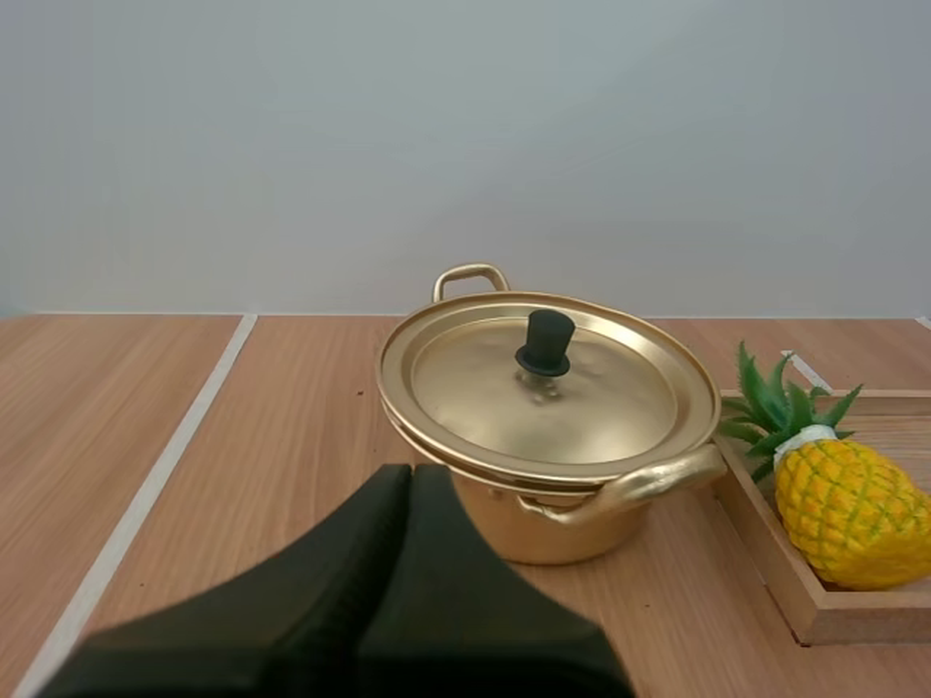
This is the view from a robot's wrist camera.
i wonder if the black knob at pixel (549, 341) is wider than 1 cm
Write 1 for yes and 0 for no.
1
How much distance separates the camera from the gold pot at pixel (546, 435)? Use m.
About 0.25 m.
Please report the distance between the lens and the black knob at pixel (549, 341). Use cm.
Maybe 27 cm.
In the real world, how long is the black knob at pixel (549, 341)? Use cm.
3 cm end to end.
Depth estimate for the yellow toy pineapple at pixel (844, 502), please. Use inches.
Looks like 9 in.
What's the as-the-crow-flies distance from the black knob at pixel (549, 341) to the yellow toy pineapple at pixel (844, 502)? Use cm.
Roughly 14 cm.
